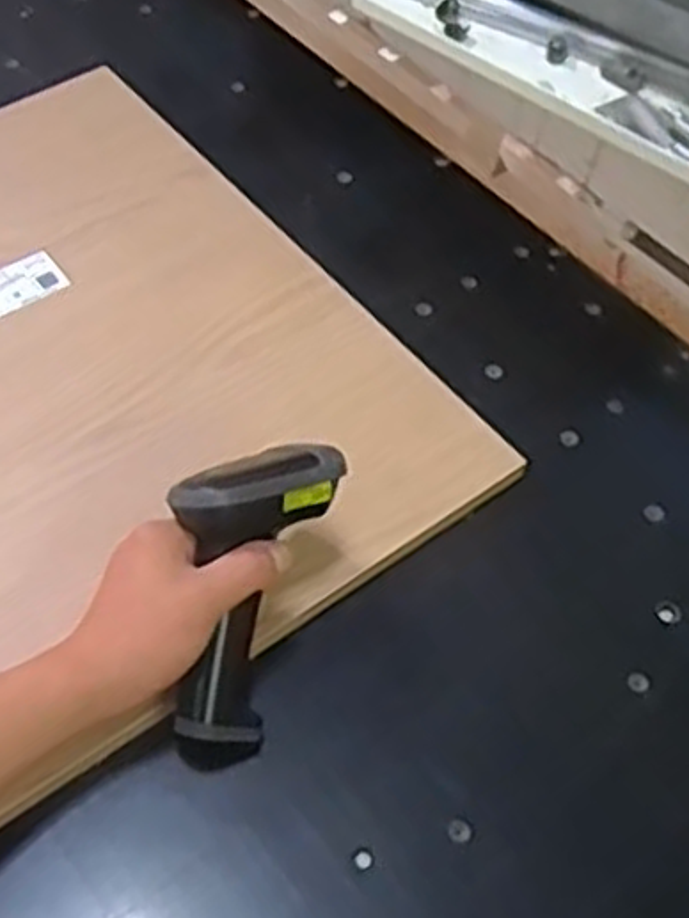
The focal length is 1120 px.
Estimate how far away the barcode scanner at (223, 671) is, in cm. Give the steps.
Edge pixels: (294, 443), (193, 767)
Physical size ~ 18.5 cm
Apparent size = sqrt((294 - 193)**2 + (767 - 443)**2) = 339 px
Depth = focal length * physical size / apparent size = 1120 * 18.5 / 339 = 61.1 cm
